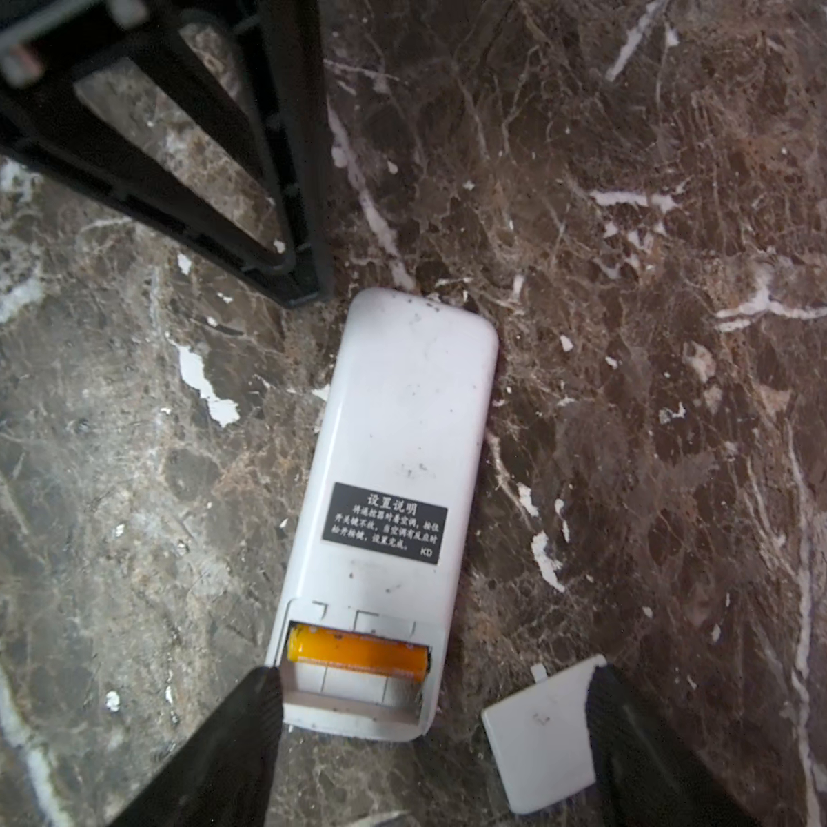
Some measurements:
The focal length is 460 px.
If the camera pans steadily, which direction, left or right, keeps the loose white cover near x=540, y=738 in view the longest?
Right.
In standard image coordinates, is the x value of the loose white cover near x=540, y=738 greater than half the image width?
Yes.
